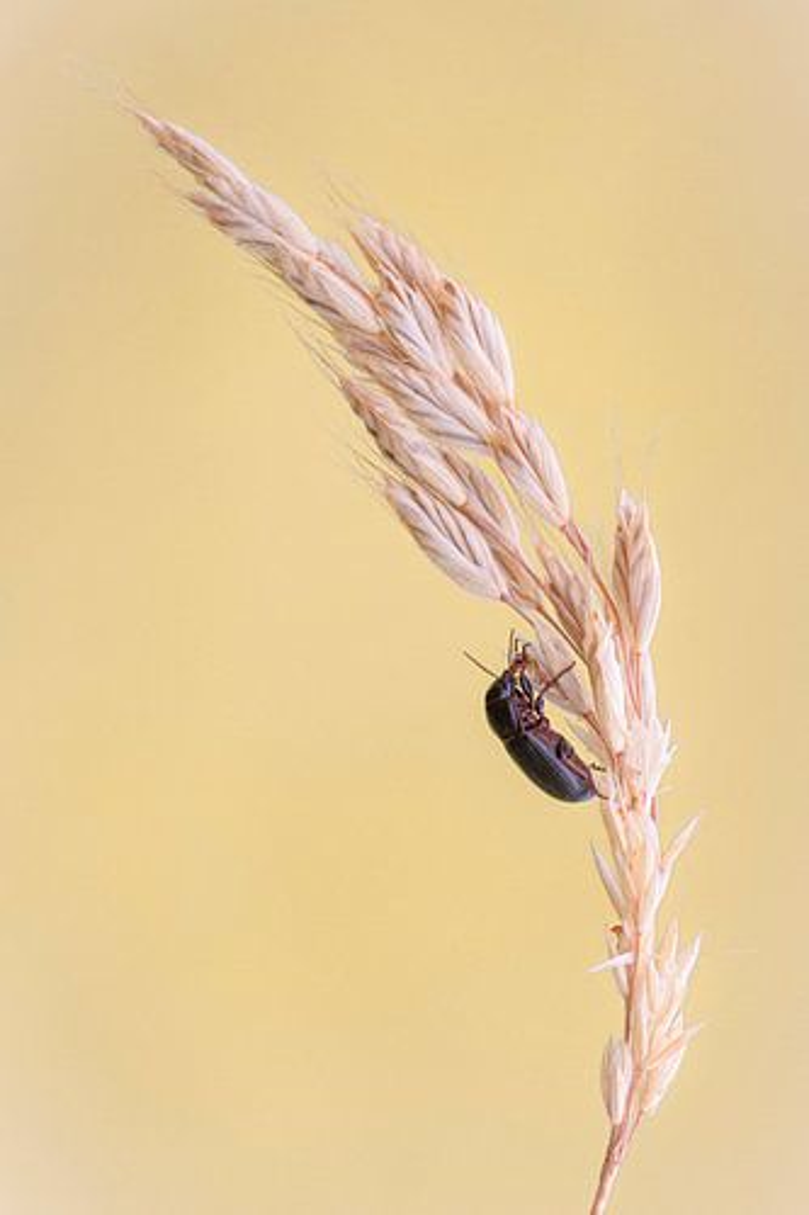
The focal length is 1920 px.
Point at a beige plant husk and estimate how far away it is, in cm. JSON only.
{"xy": [499, 552], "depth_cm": 10.9}
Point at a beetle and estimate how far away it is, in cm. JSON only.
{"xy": [535, 732], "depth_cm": 13.0}
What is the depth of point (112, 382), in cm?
15.1
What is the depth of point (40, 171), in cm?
14.9
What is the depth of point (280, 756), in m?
0.152
